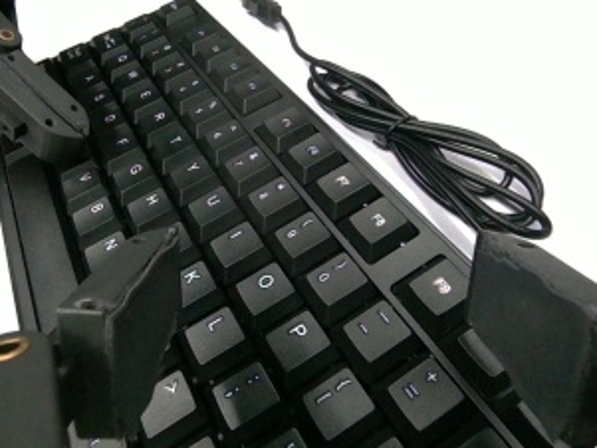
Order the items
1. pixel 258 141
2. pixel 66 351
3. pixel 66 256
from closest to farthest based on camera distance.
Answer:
pixel 66 351
pixel 66 256
pixel 258 141

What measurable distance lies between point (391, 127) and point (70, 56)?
0.17m

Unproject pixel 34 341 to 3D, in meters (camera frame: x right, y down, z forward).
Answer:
(-0.038, 0.017, 0.061)

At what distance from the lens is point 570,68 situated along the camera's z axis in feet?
0.66

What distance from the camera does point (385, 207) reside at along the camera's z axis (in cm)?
13.8

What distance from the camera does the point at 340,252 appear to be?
0.443 ft

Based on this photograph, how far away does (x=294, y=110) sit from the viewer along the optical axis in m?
0.17

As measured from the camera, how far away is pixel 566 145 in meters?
0.17

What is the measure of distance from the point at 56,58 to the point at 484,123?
0.22 m

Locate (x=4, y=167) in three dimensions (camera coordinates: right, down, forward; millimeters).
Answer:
(-129, -25, 183)

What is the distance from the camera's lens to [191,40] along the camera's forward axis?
21.2cm

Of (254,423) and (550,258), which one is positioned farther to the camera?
(254,423)

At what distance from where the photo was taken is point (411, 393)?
0.11 m

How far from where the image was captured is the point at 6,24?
0.523 feet

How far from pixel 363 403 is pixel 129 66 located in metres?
0.19

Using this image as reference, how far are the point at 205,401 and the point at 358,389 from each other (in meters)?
0.04

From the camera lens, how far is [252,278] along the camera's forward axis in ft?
0.42

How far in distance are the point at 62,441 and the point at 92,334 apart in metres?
0.02

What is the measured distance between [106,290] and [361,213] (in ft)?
0.29

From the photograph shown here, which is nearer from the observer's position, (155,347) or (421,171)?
(155,347)

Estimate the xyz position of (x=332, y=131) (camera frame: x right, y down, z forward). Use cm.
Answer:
(1.3, -3.5, 16.5)

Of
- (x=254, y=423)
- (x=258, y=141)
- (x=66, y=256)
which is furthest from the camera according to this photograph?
(x=258, y=141)

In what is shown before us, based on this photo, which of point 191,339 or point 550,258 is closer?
point 550,258
